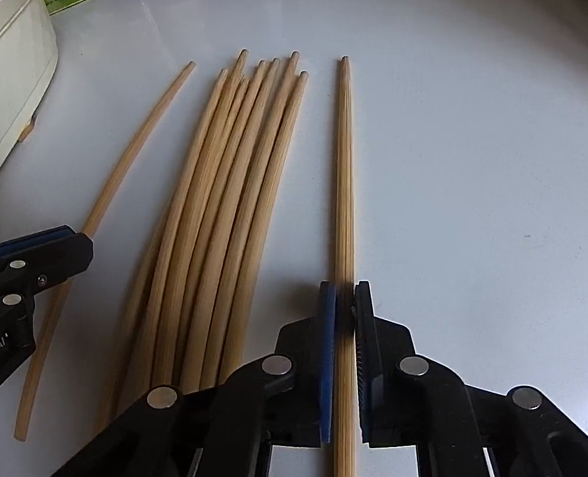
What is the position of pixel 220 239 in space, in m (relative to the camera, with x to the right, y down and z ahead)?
(-0.029, 0.001, 0.142)

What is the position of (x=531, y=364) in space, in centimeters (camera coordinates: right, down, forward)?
(8.4, 4.8, 10.5)

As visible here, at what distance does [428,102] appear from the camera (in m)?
0.161

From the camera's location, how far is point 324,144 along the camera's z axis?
160 mm

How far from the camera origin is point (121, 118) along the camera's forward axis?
19.6 centimetres

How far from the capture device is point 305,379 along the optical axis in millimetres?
75

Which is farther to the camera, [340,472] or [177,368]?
[177,368]

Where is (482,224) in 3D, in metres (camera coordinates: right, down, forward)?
(0.075, -0.005, 0.131)

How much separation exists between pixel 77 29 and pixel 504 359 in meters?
0.442

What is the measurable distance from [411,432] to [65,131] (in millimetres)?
255

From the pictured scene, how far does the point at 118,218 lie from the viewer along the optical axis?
0.163 metres

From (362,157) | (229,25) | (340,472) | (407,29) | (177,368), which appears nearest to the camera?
(340,472)

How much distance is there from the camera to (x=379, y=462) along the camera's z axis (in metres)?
0.103

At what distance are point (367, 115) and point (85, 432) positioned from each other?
196mm

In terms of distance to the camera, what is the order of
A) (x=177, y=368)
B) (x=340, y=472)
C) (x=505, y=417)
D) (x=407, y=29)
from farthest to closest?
(x=407, y=29) → (x=177, y=368) → (x=340, y=472) → (x=505, y=417)

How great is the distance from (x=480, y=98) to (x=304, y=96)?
3.63 inches

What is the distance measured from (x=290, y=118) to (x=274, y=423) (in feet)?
0.446

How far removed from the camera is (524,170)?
137mm

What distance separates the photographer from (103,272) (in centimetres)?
15.2

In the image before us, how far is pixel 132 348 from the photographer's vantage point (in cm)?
13.1

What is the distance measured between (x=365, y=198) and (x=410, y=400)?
0.091 m

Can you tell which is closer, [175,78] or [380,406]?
[380,406]
